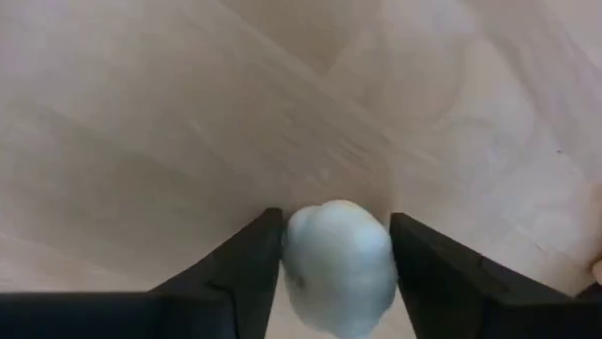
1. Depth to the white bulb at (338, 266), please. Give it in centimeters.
8.9 cm
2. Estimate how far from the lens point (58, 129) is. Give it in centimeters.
8.2 cm
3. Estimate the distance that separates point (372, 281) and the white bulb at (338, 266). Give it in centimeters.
1.0 cm
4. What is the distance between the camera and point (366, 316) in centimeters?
9.1 cm
